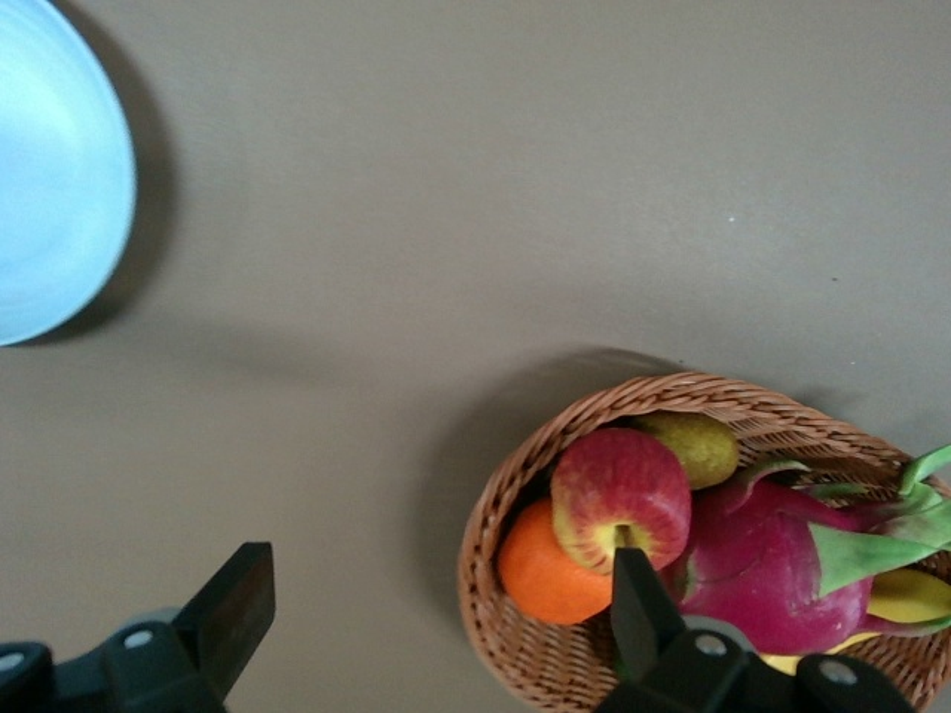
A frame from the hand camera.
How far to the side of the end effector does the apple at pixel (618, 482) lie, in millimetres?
75 mm right
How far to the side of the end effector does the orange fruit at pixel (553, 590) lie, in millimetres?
50 mm right
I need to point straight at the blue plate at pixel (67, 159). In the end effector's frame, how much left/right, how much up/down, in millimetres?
210 mm left, then 158 mm up
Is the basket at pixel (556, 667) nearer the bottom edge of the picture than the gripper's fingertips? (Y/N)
Y
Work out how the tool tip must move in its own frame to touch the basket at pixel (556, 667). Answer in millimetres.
61 mm right, then 160 mm down, then 206 mm forward
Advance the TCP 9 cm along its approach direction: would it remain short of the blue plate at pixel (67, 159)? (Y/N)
Y
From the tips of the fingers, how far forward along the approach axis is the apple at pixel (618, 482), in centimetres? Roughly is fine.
10 cm
